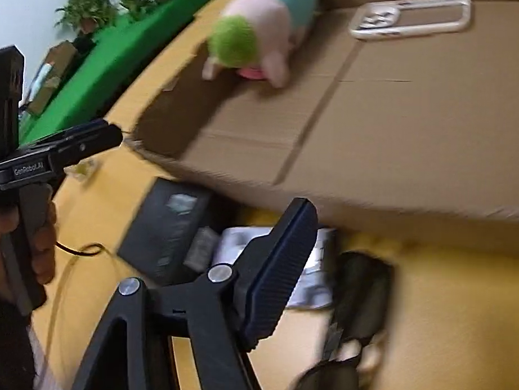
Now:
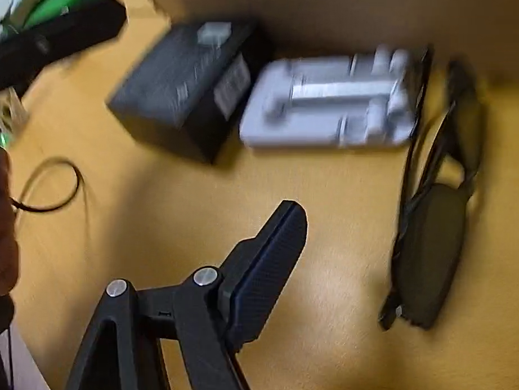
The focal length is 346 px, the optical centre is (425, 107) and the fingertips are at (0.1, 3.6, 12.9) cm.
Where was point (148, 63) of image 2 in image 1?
[141, 220]
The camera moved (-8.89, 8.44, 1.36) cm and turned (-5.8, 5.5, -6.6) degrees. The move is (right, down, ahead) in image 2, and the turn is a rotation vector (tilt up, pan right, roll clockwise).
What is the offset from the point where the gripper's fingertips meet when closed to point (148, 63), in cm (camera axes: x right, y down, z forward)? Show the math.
In image 1: (141, 220)
Lens distortion: too large to triangulate
Estimated depth ≈ 19.7 cm
Right of the camera ≈ -20.8 cm
Down from the camera ≈ -3.3 cm
Offset = (right, down, depth) − fingertips = (-20.8, -3.3, 19.7) − (0.1, 3.6, 12.9) = (-20.9, -6.9, 6.8) cm
Between the fingers? no
